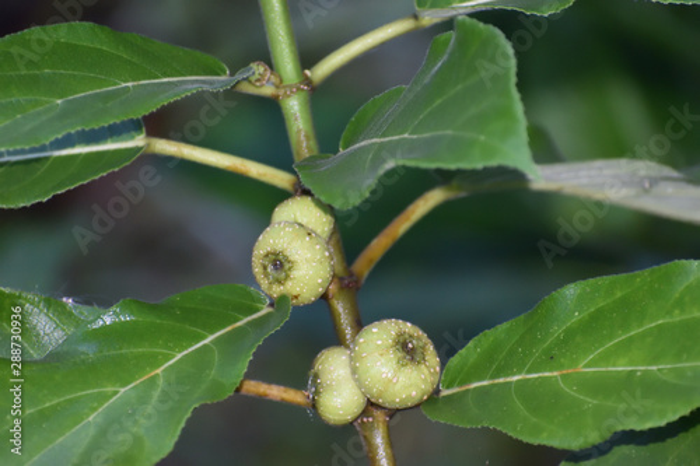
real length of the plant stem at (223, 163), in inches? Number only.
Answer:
1.4
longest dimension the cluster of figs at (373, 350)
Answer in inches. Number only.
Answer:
2.0
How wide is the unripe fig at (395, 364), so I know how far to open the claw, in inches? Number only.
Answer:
0.7
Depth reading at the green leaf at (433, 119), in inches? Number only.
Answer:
10.4
